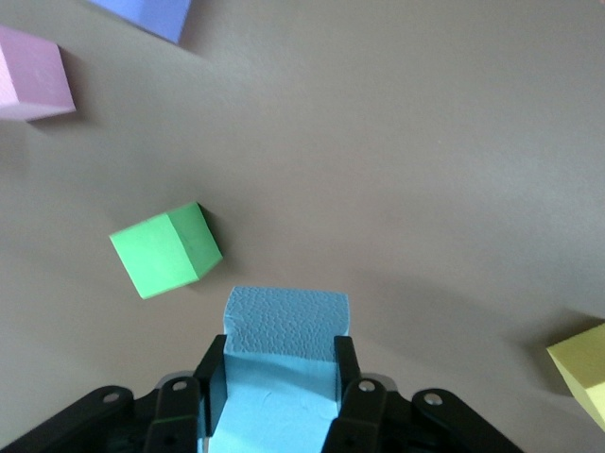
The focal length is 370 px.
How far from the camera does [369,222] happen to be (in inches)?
13.38

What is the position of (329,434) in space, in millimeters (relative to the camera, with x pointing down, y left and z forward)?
(49, -6, 87)

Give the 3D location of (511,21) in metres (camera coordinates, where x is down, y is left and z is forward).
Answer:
(-0.165, -0.162, 0.286)

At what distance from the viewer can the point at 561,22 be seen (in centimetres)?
28.1

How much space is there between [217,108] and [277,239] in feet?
0.44

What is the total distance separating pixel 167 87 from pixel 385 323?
30.5 centimetres

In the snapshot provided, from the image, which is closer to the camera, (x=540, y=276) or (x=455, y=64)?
(x=455, y=64)

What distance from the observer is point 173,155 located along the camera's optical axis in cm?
35.1

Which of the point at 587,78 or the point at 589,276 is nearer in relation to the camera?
the point at 587,78

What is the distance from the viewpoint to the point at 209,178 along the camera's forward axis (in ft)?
1.15

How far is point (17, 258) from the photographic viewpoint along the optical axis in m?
0.41

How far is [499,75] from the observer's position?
0.971ft

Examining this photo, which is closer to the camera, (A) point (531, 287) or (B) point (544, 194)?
(B) point (544, 194)

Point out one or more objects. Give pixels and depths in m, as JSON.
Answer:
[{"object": "light blue block", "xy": [284, 363], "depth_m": 0.142}]

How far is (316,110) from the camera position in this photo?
323 millimetres

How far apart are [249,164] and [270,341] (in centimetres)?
22.6

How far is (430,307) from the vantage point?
0.35 m

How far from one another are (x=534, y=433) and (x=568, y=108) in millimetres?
315
